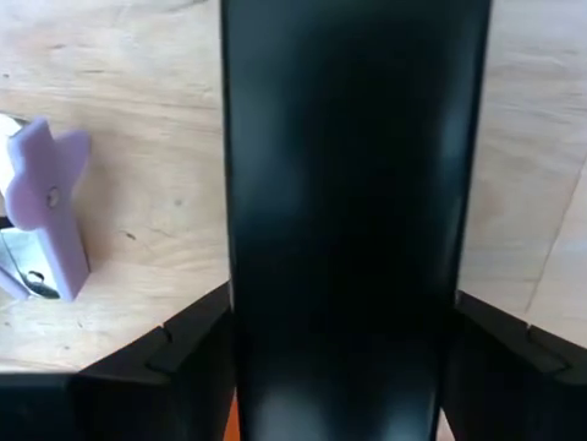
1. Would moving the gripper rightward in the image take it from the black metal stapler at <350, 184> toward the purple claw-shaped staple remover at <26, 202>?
no
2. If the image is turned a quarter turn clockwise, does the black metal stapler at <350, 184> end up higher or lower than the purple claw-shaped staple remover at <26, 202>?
lower
